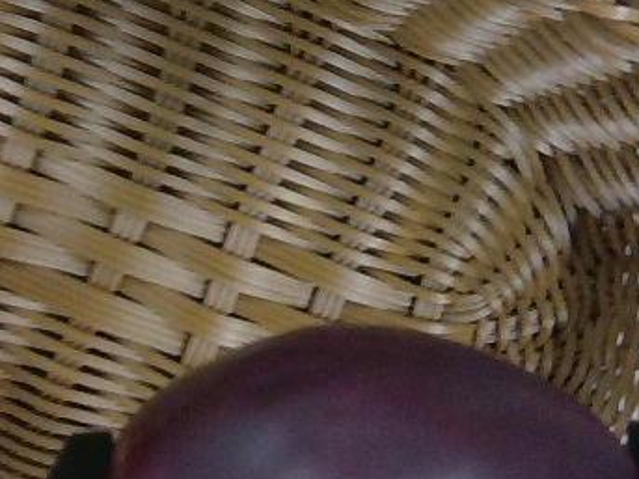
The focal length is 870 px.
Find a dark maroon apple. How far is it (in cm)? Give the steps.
Location: (338, 453)
Edges: (116, 454), (628, 454)
Span in pixels = 628 - 116 = 512 px
Actual span ≈ 8.5 cm
Depth = focal length · actual span / span in pixels = 870 · 8.5 / 512 = 14.4 cm
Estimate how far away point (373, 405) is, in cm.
14.1
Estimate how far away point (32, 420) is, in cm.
24.9
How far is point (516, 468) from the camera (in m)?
0.14
